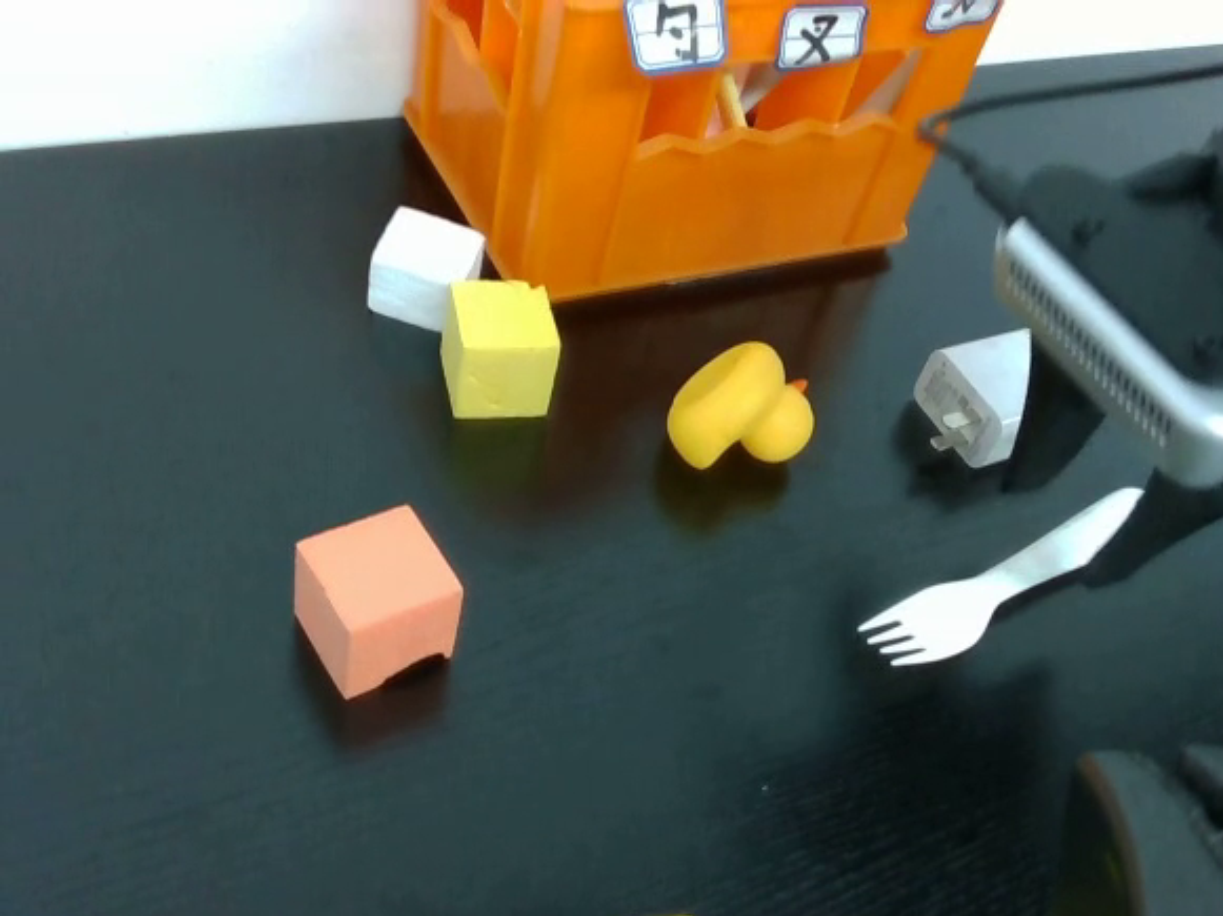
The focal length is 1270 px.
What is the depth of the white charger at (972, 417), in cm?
53.4
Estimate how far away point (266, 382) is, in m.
0.459
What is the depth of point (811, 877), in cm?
38.1
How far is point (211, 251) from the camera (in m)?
0.496
